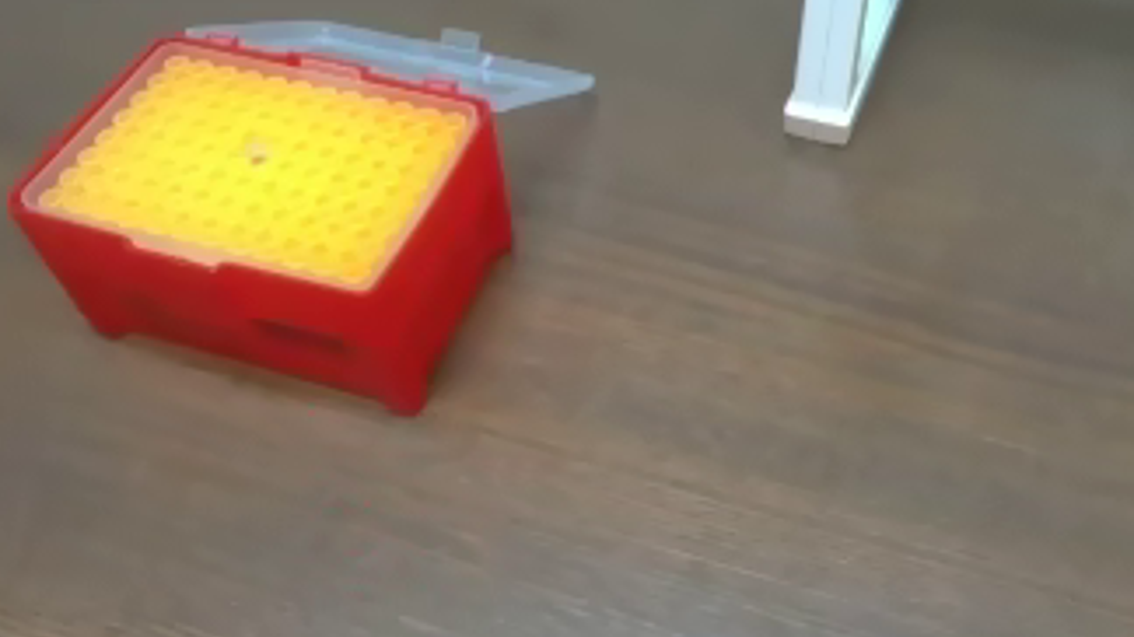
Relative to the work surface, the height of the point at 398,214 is 5.8cm.
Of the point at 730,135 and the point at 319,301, the point at 319,301 is higher.
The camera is 29.7cm above the work surface.
